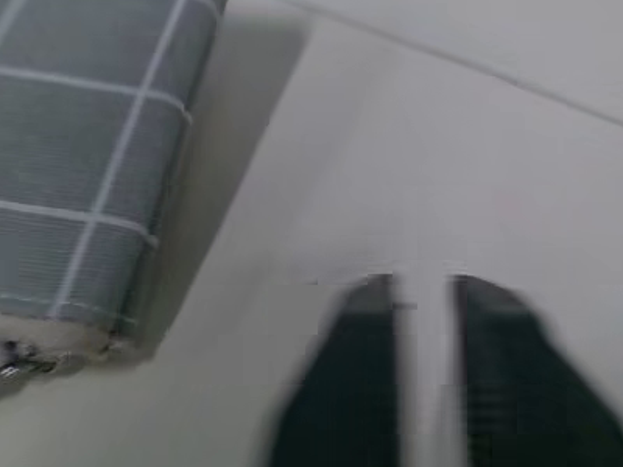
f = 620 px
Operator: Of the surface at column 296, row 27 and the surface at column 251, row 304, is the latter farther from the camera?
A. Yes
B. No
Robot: B. No
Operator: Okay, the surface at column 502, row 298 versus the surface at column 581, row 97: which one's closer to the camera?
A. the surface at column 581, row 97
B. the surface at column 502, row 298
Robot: B. the surface at column 502, row 298
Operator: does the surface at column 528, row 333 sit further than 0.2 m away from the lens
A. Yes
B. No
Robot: B. No
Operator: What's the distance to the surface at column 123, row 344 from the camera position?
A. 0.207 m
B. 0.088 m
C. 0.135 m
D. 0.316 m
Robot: C. 0.135 m
